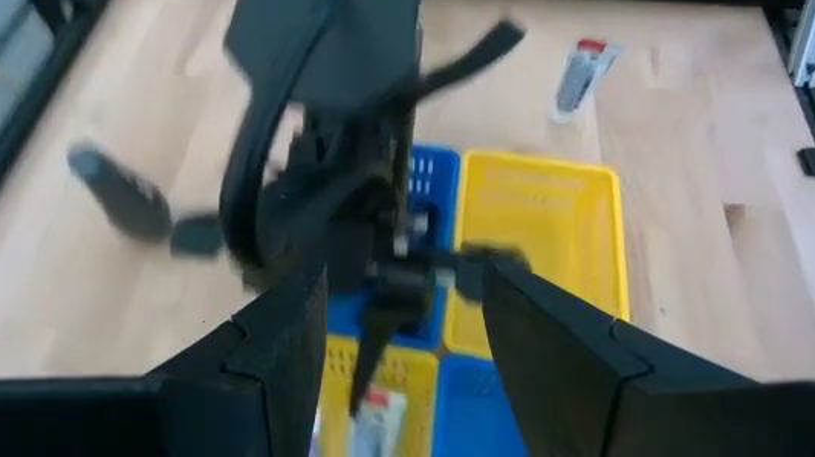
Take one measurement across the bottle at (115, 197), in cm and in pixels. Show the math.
True size ≈ 3.5 cm
Opposite edges: (105, 213), (132, 172)
Apparent size = sqrt((132 - 105)^2 + (213 - 172)^2) = 49 px
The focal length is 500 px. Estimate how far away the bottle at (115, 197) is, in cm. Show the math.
Depth = focal length * true size / apparent size = 500 * 3.5 / 49 = 35.7 cm
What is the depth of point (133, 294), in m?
0.39
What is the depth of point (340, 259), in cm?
18.9
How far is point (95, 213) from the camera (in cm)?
43.0
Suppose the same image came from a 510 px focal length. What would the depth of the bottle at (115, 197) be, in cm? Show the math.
Depth = focal length * true size / apparent size = 510 * 3.5 / 49 = 36.4 cm
